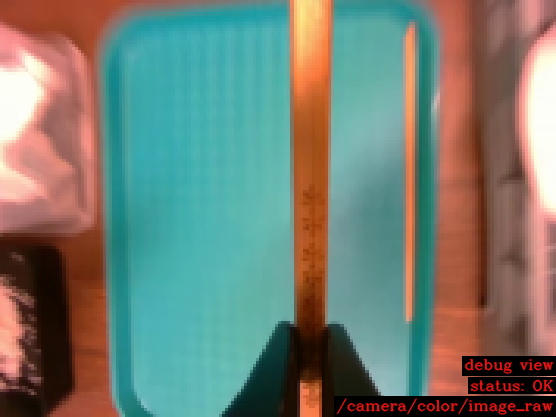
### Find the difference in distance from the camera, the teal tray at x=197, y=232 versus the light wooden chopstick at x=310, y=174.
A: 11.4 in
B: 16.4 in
A

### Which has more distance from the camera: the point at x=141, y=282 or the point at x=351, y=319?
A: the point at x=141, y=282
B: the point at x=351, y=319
A

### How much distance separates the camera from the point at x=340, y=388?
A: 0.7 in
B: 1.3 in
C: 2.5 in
C

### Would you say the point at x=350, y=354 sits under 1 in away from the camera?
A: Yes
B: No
B

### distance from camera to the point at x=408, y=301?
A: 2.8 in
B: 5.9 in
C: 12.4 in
C

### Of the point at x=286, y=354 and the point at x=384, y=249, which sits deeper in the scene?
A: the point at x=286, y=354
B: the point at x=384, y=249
B

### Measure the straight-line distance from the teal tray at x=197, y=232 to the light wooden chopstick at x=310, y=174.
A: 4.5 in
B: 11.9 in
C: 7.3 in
B

